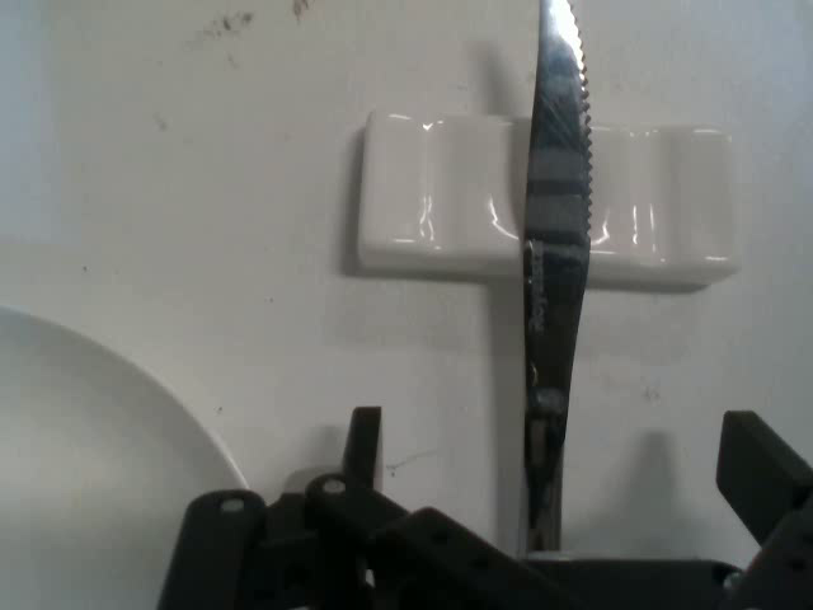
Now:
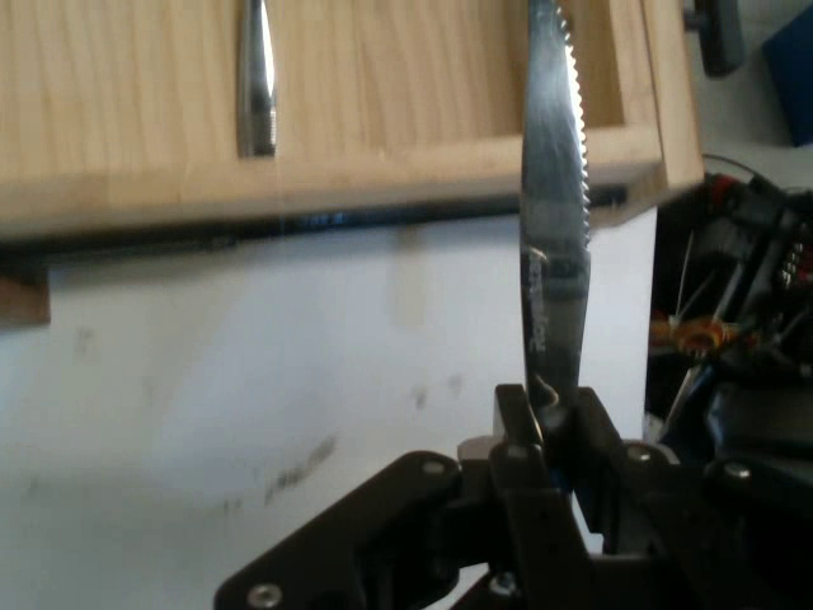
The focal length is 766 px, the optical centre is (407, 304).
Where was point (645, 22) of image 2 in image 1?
out of view
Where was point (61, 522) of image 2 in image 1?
out of view
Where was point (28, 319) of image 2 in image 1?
out of view
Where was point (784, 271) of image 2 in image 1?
out of view
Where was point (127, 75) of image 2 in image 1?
out of view
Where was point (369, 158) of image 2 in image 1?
out of view
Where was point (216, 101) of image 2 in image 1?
out of view
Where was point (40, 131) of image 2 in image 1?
out of view
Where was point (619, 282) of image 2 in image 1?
out of view
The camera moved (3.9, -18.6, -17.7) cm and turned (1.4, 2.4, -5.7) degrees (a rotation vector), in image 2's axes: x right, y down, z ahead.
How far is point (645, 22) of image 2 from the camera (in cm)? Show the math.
Same point in image 1: out of view, so can't triangulate
Estimated depth ≈ 32.8 cm
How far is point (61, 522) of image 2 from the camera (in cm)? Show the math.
Same point in image 1: out of view, so can't triangulate
Estimated depth ≈ 39.3 cm
